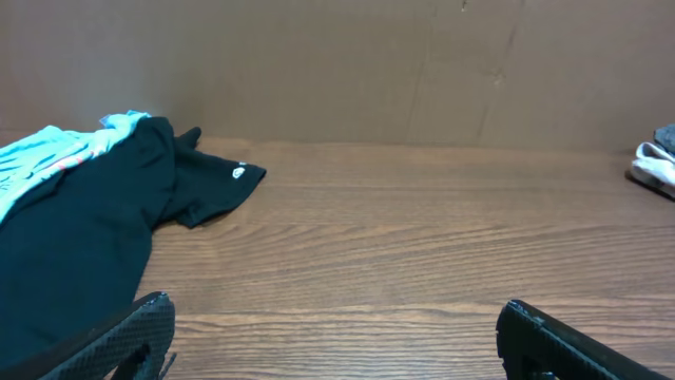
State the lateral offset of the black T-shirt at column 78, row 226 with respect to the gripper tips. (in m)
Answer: Left: 0.239 metres
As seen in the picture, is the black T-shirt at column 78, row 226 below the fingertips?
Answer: No
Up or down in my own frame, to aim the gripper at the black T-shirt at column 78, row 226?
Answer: Down
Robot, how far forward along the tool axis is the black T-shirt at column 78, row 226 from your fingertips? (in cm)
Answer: 19.3 centimetres
